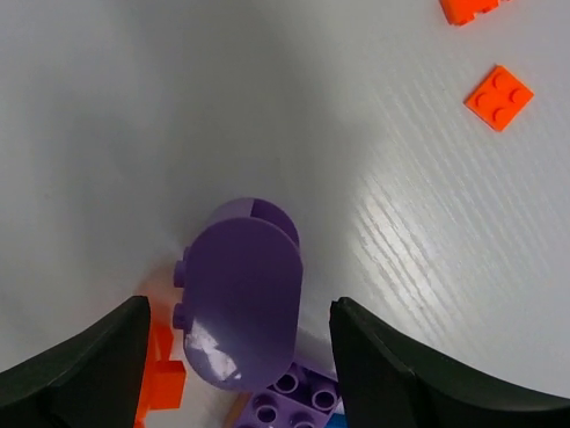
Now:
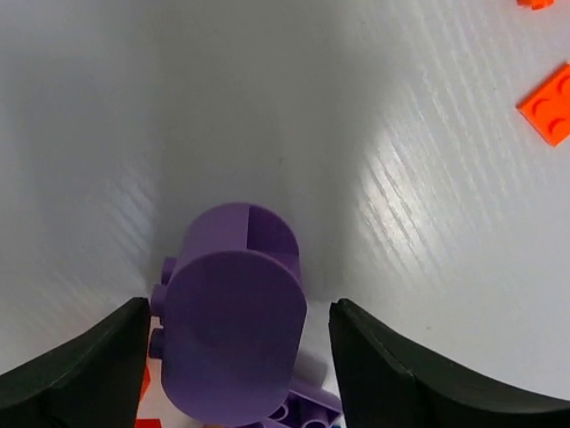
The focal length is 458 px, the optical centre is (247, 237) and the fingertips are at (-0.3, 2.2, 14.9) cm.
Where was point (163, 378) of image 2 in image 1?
[185, 346]
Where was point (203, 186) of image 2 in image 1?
[215, 185]
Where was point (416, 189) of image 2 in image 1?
[392, 177]
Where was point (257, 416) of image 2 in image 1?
[269, 381]
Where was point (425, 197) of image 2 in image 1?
[401, 184]
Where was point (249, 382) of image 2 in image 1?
[259, 340]
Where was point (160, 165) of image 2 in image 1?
[178, 169]
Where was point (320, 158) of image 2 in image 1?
[309, 155]
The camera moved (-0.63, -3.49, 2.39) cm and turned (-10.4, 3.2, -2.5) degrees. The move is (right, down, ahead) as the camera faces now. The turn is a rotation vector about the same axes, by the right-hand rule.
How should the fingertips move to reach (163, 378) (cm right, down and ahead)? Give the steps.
In image 1: (185, 346)
Lens distortion: small
Corrected for the turn = (185, 346) rotated by (10.4, -3.2, 2.5) degrees = (158, 258)
Shift in y = 258 - 378 = -120 px
Pixels from centre = 258 - 237 = 21 px
Depth = (focal length * move down - pixels from centre * move ahead) / shift = (458 * (-3.49) - 21 * 2.39) / (-120) = (-1598.42 - 50.19) / (-120) = -1648.61 / (-120) = 13.7 cm
Right of the camera = (x - centre x) * depth / focal length = (163 - 247) * 13.7 / 458 = -2.5 cm
Down from the camera = (y - centre y) * depth / focal length = (378 - 237) * 13.7 / 458 = 4.2 cm
From the fingertips = (right, down, depth) - fingertips = (-2.5, 4.2, 13.7) - (-0.3, 2.2, 14.9) = (-2.2, 2.0, -1.2) cm
If I closed now, would that point be between the fingertips? maybe
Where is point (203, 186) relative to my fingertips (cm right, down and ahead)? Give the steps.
In image 1: (215, 185)
Lens distortion: small
Corrected for the turn = (215, 185) rotated by (10.4, -3.2, 2.5) degrees = (192, 96)
Shift in y = 96 - 186 = -90 px
Pixels from centre = 96 - 237 = -141 px
Depth = (focal length * move down - pixels from centre * move ahead) / shift = (458 * (-3.49) - (-141) * 2.39) / (-90) = (-1598.42 - (-336.99)) / (-90) = -1261.43 / (-90) = 14.0 cm
Right of the camera = (x - centre x) * depth / focal length = (203 - 247) * 14.0 / 458 = -1.3 cm
Down from the camera = (y - centre y) * depth / focal length = (186 - 237) * 14.0 / 458 = -1.6 cm
From the fingertips = (right, down, depth) - fingertips = (-1.3, -1.6, 14.0) - (-0.3, 2.2, 14.9) = (-1.0, -3.8, -0.9) cm
If I closed now, would that point be between the fingertips? no
